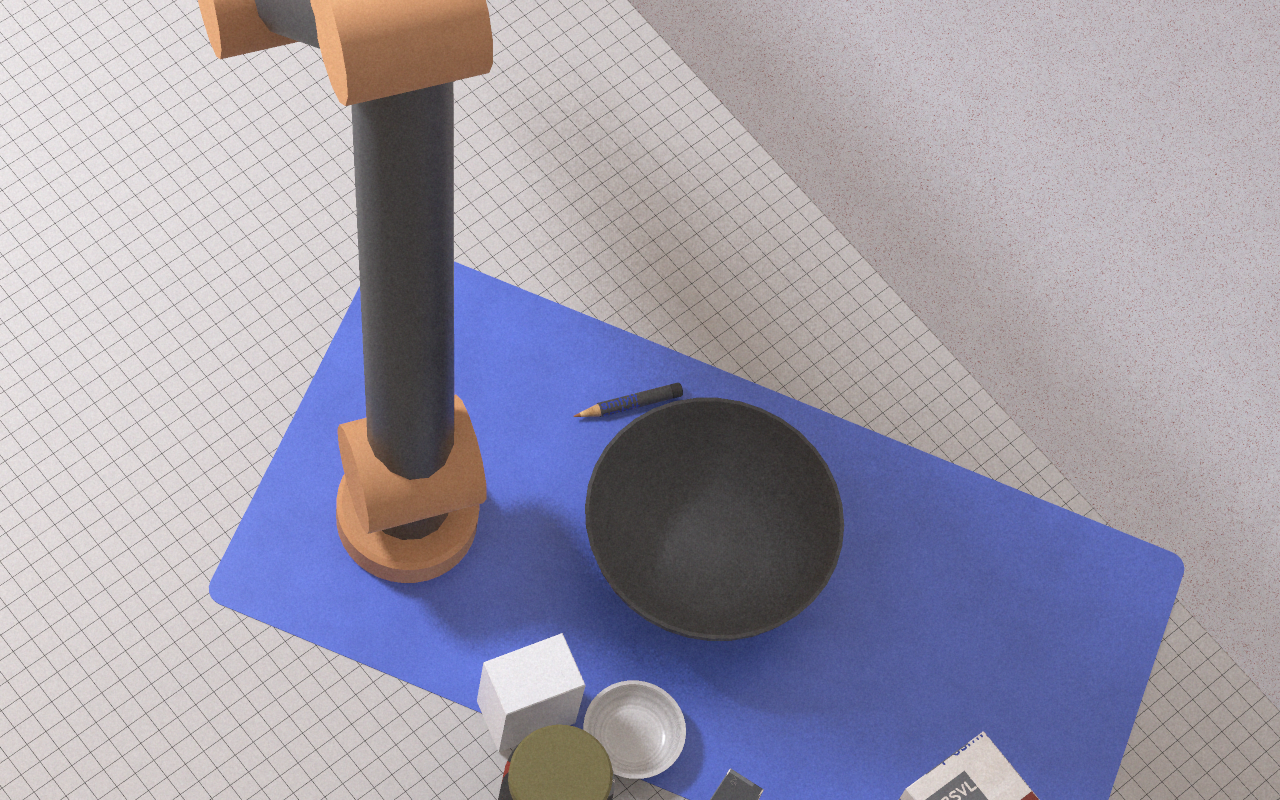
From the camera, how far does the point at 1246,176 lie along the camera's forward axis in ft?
10.563

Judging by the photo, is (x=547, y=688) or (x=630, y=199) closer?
(x=547, y=688)

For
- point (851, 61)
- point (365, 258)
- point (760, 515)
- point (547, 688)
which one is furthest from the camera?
point (851, 61)

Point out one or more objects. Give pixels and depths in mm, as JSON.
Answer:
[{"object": "marker", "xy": [633, 401], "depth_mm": 2237}, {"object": "bowl", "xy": [637, 728], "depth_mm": 2130}]

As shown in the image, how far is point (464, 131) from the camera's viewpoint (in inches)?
92.06

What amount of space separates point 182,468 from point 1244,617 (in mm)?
1285

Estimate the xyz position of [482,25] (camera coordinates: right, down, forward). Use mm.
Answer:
(-92, -220, 1666)

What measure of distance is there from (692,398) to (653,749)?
26.9 centimetres

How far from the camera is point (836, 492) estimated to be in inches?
84.81

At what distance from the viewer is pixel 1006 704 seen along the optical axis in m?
2.175

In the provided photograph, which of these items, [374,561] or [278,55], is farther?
[278,55]

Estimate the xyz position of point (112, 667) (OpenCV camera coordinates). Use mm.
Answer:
(-392, 199, 2112)

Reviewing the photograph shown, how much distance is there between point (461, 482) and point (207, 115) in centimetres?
44.7

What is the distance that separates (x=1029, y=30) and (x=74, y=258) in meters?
1.395

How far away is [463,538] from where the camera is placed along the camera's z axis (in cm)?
214.8

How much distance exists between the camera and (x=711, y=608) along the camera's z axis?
217.5cm

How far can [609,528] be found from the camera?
2.170 meters

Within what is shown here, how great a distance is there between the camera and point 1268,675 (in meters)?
2.962
